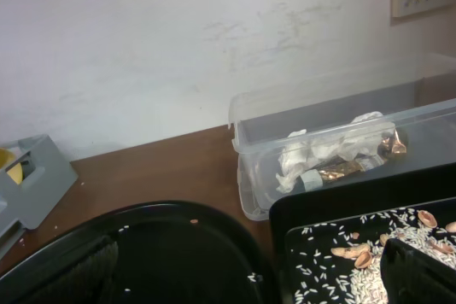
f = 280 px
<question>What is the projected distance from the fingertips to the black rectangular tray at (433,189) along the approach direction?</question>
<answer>~186 mm.</answer>
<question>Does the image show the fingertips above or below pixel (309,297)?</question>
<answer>Above.</answer>
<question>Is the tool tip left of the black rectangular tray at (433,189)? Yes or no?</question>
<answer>Yes.</answer>
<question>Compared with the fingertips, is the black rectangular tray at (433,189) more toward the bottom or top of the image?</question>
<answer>Top.</answer>
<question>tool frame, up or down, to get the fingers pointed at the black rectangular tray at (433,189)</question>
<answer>Down.</answer>
